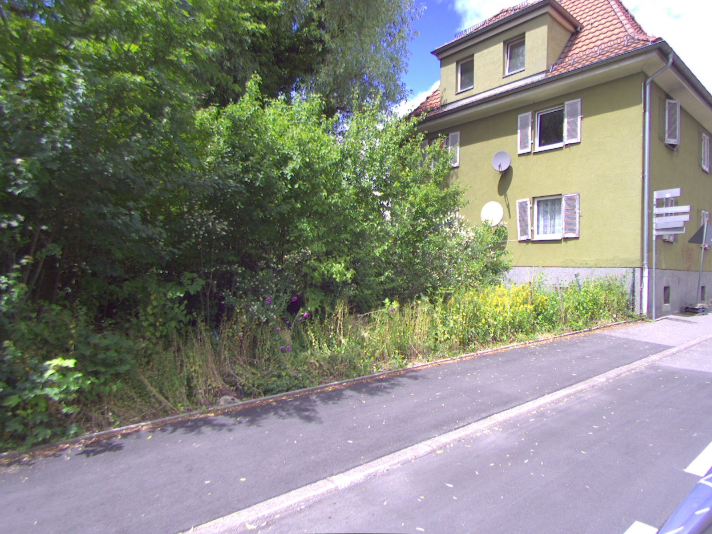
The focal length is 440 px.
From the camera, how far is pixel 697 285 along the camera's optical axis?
1517 cm

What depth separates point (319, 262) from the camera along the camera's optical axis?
242 inches

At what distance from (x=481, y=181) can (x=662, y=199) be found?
5.41 metres

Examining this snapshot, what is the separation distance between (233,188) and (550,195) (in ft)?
37.5

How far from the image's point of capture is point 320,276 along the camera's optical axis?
6510 millimetres

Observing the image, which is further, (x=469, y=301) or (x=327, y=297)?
(x=469, y=301)

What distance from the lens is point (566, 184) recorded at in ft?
43.8

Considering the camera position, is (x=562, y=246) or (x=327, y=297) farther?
(x=562, y=246)

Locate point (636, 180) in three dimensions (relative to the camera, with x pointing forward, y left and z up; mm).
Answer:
(11899, -7605, 2247)

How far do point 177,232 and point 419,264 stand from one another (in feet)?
15.3

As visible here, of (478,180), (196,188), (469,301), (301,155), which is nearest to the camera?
(196,188)

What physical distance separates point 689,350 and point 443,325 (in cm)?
467

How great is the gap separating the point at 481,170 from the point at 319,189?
434 inches

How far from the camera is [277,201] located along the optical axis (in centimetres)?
655

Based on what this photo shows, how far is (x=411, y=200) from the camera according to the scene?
882 cm

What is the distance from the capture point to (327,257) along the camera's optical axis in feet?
22.1

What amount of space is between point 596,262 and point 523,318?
5656mm

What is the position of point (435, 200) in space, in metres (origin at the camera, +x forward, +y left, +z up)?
(8.73, -1.57, 1.27)

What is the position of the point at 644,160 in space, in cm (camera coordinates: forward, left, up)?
(1180, -774, 275)

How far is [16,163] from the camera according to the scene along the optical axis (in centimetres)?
350

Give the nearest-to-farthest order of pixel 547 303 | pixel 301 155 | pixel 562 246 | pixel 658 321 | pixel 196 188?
pixel 196 188
pixel 301 155
pixel 547 303
pixel 658 321
pixel 562 246

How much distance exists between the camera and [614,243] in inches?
486
